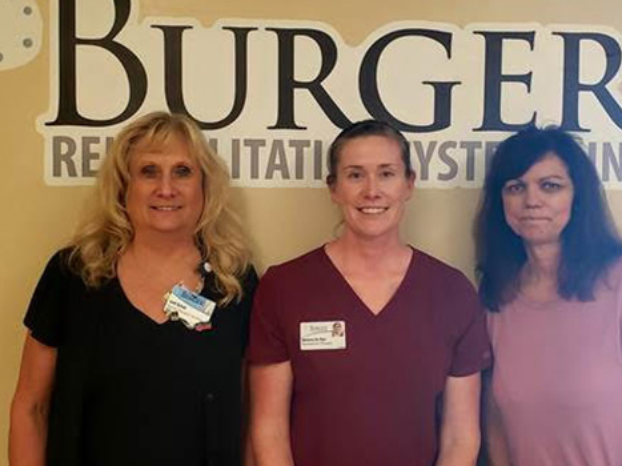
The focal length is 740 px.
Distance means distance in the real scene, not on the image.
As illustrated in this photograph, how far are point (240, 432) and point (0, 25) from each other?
1.14 m

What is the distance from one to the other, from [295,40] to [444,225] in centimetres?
60

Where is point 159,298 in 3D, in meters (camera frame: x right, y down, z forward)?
(-0.34, 0.15, 1.61)

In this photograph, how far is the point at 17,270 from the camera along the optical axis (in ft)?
5.94

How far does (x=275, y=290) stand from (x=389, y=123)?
22.0 inches

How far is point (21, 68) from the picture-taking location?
1773mm

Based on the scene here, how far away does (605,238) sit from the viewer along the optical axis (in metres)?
1.65

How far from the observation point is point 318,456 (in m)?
1.54

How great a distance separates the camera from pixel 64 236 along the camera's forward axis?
5.97 ft

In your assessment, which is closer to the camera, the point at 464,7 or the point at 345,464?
the point at 345,464

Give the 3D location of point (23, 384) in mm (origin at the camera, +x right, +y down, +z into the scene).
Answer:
(-654, 344, 1644)

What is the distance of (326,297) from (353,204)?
0.21 metres

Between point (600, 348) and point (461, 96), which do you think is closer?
point (600, 348)

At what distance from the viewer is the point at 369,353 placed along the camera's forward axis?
1539 millimetres

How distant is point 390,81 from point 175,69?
1.77ft

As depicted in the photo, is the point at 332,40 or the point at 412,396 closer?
the point at 412,396

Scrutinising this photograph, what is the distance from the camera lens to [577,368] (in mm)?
1596

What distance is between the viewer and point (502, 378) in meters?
1.65

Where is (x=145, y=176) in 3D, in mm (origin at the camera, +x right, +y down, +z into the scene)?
(-365, -125, 1614)

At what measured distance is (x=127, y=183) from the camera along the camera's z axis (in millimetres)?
1648

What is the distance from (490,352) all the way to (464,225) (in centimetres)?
39
